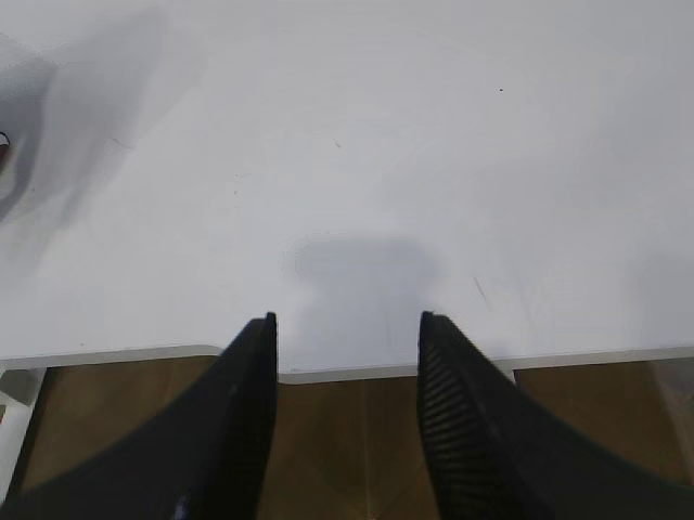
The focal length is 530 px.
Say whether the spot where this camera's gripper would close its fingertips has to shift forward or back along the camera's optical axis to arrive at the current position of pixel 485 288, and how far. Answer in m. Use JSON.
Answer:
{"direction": "forward", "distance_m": 0.234}

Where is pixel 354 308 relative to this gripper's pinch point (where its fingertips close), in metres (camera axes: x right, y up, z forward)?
(0.004, -0.020, 0.235)

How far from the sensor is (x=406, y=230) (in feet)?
1.278

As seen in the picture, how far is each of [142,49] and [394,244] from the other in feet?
1.186

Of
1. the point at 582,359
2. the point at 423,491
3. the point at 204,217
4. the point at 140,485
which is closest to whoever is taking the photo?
the point at 140,485

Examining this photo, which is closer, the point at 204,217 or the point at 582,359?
the point at 582,359

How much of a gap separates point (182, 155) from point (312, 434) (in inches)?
35.18

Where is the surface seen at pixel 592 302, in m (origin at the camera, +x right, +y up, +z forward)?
(0.155, -0.040, 0.342)

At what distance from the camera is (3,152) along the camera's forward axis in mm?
480

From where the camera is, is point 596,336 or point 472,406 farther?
point 596,336

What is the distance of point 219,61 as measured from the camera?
532mm

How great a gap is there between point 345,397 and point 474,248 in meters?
0.938

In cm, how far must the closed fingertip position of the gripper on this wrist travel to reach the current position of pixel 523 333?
24.2

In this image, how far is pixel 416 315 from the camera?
0.347m

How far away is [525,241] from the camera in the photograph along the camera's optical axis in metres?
0.374

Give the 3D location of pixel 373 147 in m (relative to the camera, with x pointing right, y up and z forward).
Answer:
(0.020, 0.077, 0.443)

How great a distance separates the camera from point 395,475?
1.127 meters

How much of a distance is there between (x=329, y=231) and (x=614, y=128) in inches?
9.59

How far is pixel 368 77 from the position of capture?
49.6 centimetres

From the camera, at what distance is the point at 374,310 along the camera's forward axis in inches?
13.91

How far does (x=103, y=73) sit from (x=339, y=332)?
38.3 centimetres

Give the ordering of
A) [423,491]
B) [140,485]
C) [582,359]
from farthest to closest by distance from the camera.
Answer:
[423,491] > [582,359] > [140,485]

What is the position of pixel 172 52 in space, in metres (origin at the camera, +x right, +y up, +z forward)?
(-0.180, 0.192, 0.547)

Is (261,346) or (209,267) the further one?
(209,267)

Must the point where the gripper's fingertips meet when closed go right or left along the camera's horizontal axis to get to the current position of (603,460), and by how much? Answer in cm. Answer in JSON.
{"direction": "right", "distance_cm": 3.3}

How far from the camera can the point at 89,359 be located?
36.3cm

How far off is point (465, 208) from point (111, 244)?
0.887 feet
